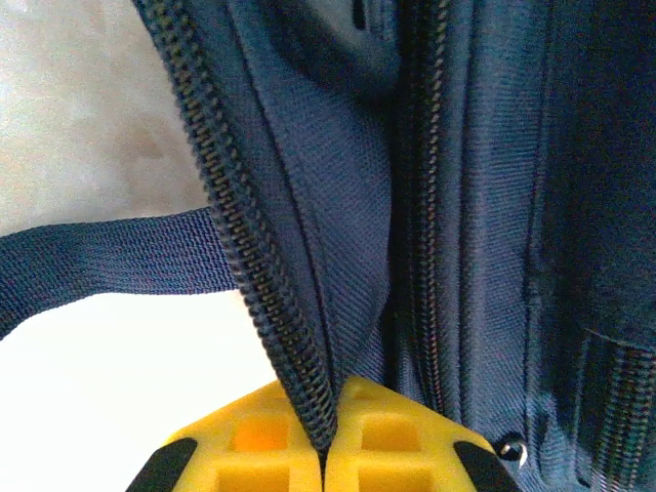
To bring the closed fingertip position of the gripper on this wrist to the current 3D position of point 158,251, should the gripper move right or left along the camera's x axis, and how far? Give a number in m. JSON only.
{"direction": "left", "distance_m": 0.044}

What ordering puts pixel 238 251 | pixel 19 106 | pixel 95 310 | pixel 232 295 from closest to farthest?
pixel 238 251
pixel 19 106
pixel 95 310
pixel 232 295

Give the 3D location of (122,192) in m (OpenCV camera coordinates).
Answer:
(-0.060, -0.017, 0.121)

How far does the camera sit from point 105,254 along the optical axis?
106 millimetres

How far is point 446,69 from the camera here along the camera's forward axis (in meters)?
0.092

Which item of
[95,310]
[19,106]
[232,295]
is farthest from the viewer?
[232,295]

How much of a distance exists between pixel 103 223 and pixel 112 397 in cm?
6.3

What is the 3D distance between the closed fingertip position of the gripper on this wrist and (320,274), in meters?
0.034

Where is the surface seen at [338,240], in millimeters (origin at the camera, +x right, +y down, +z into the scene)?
(4, -2, 84)

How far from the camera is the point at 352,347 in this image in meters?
0.086

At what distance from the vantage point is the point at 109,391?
0.430ft

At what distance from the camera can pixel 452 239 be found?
0.106 meters

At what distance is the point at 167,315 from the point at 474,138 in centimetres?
10.8

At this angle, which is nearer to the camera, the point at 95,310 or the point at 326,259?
the point at 326,259

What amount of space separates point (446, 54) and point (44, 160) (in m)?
0.107

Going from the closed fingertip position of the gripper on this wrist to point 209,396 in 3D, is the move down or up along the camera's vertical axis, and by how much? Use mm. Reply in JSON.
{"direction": "down", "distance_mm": 21}

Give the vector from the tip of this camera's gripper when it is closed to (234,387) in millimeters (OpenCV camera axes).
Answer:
(-35, 19, 62)

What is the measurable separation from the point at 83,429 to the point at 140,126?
98 millimetres

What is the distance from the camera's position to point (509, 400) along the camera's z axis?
128 millimetres

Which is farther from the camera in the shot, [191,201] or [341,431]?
[191,201]

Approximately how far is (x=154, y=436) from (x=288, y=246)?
0.112 m

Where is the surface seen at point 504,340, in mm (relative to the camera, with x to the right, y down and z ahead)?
(56, 28, 121)

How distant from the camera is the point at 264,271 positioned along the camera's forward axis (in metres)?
0.063

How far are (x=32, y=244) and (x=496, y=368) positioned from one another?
0.135 metres

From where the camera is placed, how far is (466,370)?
116mm

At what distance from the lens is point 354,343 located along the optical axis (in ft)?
0.286

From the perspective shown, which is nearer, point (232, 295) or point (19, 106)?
point (19, 106)
